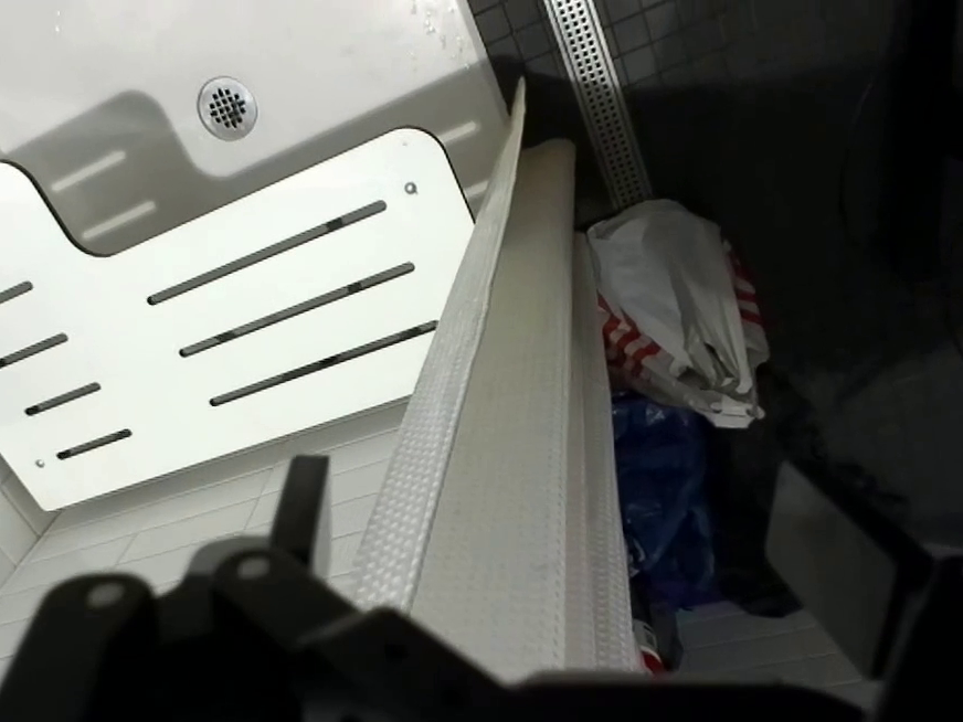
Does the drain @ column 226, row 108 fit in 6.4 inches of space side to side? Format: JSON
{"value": true}
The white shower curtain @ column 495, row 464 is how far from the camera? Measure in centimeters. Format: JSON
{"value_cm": 55.7}
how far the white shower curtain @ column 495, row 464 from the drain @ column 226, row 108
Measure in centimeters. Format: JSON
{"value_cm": 122.9}
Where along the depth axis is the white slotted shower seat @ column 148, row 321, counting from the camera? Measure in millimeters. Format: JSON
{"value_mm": 1213}
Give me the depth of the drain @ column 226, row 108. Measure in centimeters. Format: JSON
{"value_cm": 155.1}
